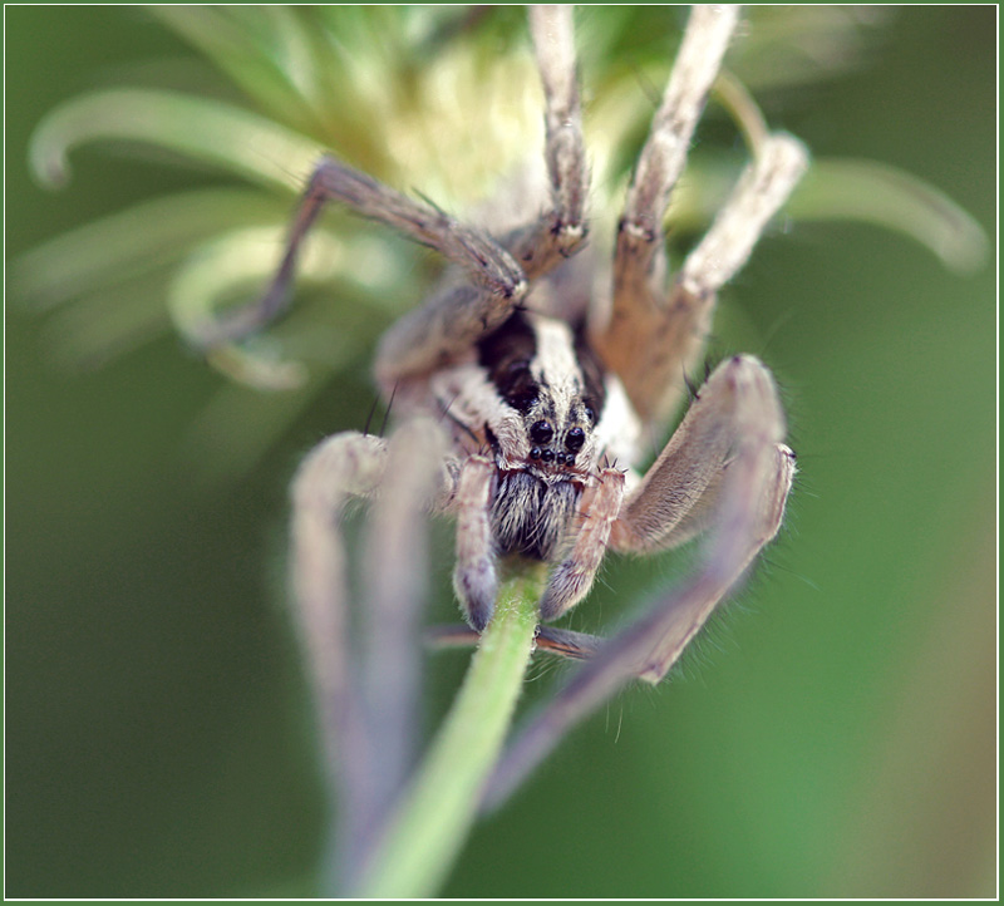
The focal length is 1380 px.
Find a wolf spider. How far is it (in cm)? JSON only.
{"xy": [565, 373], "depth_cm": 4.5}
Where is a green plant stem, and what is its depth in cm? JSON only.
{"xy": [458, 756], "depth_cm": 3.6}
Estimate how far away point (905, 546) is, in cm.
6.6
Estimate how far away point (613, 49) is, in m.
0.060
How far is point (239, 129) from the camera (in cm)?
6.0
